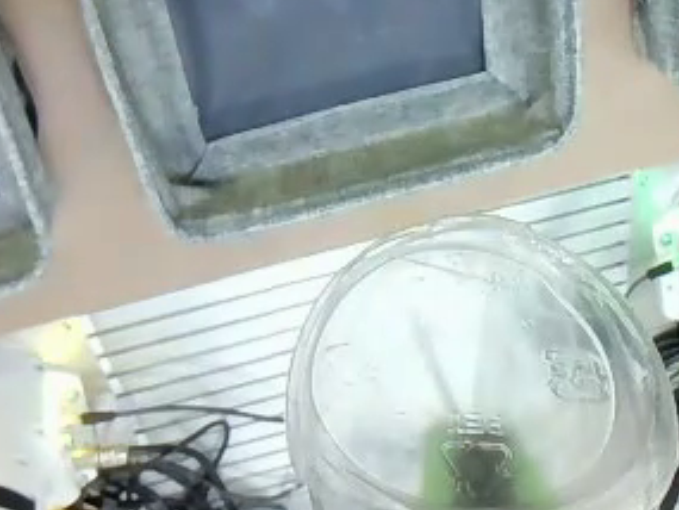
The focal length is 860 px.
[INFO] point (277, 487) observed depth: 1.04 metres
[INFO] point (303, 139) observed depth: 0.61 metres
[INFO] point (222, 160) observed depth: 0.60 metres
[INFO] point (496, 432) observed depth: 0.10 metres
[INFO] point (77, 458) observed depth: 0.86 metres
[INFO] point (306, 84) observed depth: 0.58 metres
